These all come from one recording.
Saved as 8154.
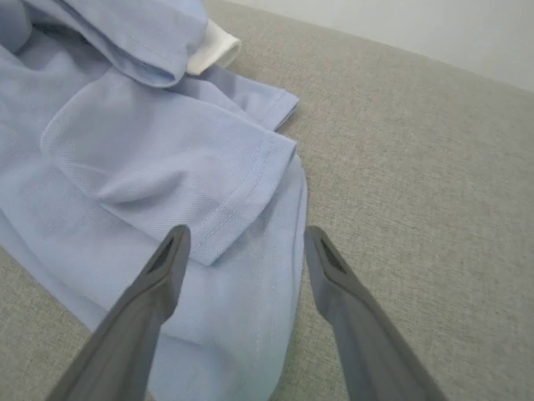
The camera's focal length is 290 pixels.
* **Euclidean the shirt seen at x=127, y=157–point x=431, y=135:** 22.5 cm
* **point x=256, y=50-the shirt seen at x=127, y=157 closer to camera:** the shirt seen at x=127, y=157
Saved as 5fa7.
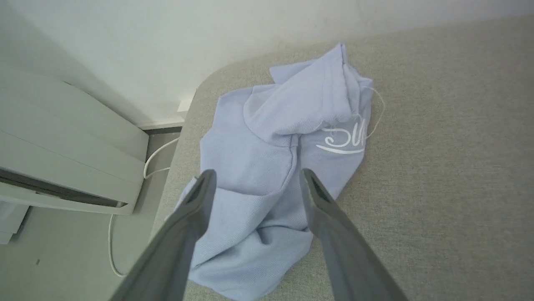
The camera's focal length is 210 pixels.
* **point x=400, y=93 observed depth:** 23.3 cm
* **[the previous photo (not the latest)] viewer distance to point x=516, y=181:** 22.2 cm
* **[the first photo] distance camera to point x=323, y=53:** 29.0 cm
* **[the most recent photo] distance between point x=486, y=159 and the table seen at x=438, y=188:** 5.0 cm
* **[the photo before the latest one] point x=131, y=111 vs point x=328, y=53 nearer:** point x=131, y=111
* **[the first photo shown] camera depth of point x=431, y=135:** 23.4 cm
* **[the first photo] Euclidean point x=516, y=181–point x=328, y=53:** 19.7 cm
